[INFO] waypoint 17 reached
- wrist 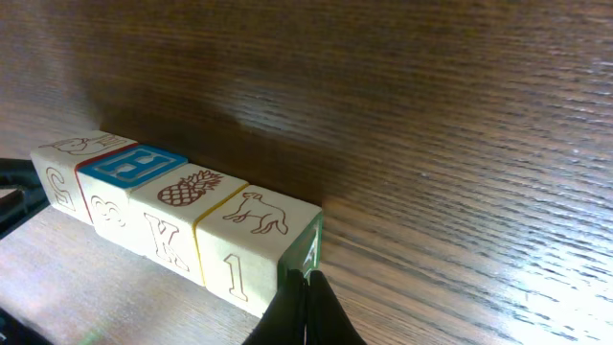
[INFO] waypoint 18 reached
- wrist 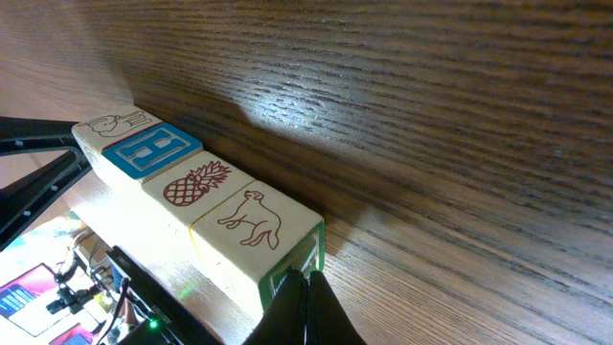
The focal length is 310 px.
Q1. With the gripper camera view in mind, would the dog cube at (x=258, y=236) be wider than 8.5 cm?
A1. No

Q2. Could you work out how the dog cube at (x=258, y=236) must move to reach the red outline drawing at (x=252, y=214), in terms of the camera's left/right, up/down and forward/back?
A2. Left: 0.3 cm, up: 0.5 cm, forward: 0.7 cm

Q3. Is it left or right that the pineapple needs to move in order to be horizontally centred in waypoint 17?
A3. Right

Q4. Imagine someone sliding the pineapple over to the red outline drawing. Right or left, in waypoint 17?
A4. Right

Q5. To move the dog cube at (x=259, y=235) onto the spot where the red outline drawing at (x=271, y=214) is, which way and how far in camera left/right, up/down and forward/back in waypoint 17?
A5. Right: 0.3 cm, up: 0.5 cm, forward: 0.9 cm

